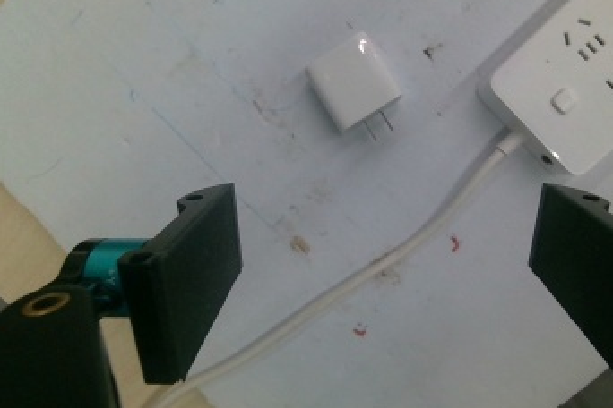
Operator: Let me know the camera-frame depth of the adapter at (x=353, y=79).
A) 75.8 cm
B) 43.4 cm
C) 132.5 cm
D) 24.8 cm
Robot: D
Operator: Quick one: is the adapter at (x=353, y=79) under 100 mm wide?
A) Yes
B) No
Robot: A
